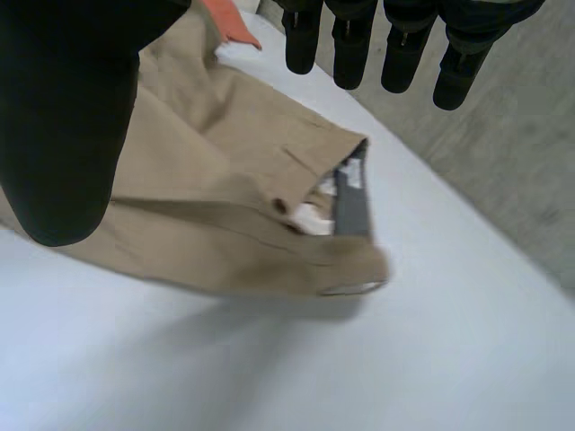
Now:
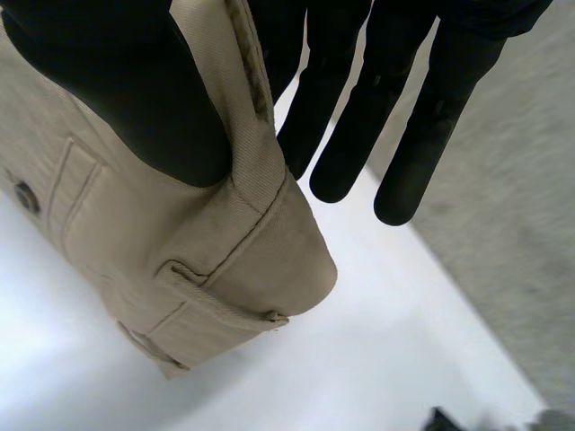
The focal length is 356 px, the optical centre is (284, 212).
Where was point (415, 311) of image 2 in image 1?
[555, 353]
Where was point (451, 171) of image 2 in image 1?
[557, 169]
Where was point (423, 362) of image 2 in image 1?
out of view
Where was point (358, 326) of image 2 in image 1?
[496, 386]
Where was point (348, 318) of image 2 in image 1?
[481, 375]
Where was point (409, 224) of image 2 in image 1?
[506, 239]
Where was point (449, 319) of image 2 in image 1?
out of view
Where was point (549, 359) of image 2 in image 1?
out of view
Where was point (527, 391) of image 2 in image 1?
out of view
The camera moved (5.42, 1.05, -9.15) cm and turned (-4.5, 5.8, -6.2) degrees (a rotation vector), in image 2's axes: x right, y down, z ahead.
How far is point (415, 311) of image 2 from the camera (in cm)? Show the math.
In image 1: (555, 353)
Lens distortion: small
Corrected for the turn = (555, 353) rotated by (4.5, -5.8, 6.2) degrees = (482, 337)
Parallax in x = 482 - 415 = 67 px
Pixels from centre = 482 - 284 = 198 px
Depth = (focal length * move right - pixels from centre * move ahead) / parallax = (356 * 5.42 - 198 * (-9.15)) / 67 = (1929.52 - (-1811.7)) / 67 = 3741.22 / 67 = 55.8 cm
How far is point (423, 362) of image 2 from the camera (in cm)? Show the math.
In image 1: out of view, so can't triangulate
Depth ~ 48.5 cm
